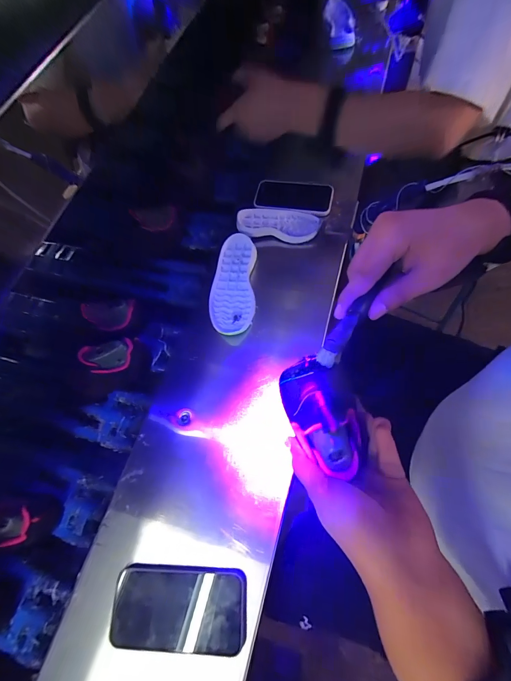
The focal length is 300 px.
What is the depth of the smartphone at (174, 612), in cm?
36.9
